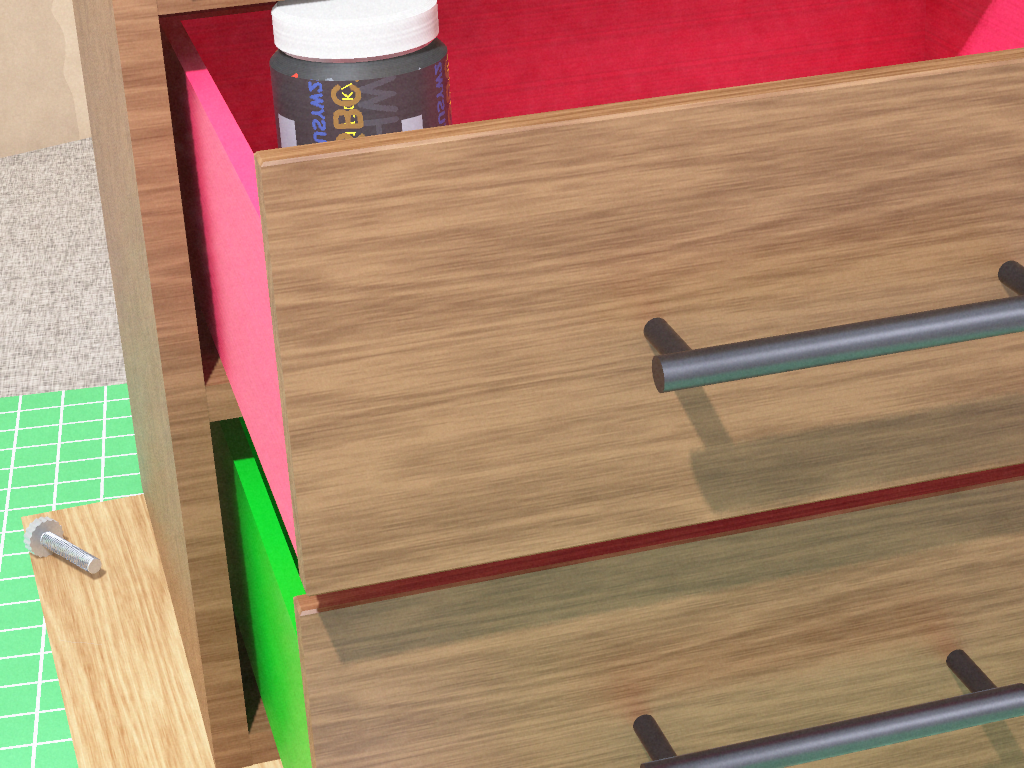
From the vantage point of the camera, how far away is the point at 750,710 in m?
0.703

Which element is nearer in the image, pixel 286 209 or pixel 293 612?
pixel 286 209

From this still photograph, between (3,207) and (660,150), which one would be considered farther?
(3,207)

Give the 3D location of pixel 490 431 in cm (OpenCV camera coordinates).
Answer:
(-0.6, 1.4, 60.7)

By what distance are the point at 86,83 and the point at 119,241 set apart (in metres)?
0.097

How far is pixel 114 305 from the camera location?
10.058 feet

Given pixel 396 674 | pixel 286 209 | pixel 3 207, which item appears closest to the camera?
pixel 286 209

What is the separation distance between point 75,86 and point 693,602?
327.6 centimetres

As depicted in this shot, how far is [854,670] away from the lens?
70.9 centimetres

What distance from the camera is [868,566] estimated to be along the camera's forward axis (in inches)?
27.27

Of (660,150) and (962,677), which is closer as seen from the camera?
(660,150)

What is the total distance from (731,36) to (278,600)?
322mm

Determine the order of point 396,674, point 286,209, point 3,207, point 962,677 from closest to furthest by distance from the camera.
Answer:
point 286,209 < point 396,674 < point 962,677 < point 3,207

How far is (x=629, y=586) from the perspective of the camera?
0.669 m

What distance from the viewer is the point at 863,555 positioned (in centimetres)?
69.0

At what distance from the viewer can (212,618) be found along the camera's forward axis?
796mm

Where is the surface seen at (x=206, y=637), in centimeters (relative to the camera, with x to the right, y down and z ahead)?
(-11.9, 9.9, 79.8)

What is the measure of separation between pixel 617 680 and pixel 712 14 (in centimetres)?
31.5

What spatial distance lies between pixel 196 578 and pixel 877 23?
0.375 metres

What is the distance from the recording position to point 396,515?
1.999ft

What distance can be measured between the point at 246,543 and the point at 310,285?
248 mm

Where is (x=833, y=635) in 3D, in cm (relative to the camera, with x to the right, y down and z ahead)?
(11.0, 8.6, 70.0)

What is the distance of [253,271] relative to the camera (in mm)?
628
